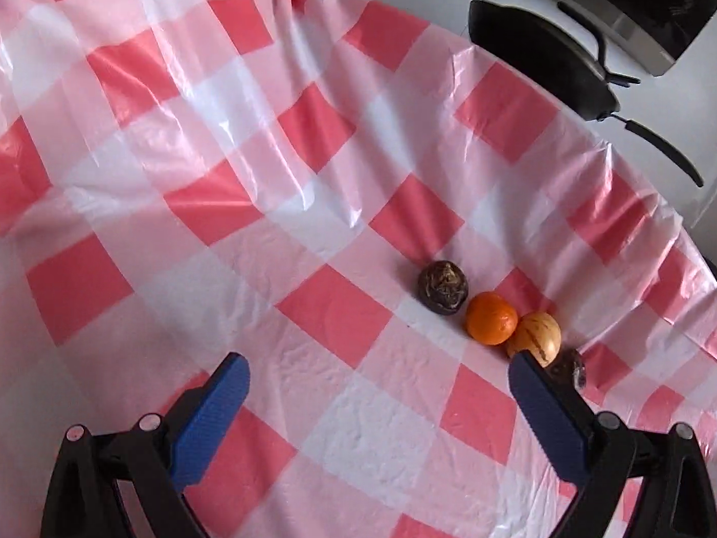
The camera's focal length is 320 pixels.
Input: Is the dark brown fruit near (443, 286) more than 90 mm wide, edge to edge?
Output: no
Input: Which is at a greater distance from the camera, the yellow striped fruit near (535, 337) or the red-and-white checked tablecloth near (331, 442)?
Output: yellow striped fruit
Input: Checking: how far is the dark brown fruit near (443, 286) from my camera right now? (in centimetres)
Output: 22.0
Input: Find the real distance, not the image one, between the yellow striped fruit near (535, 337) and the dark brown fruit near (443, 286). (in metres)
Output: 0.078
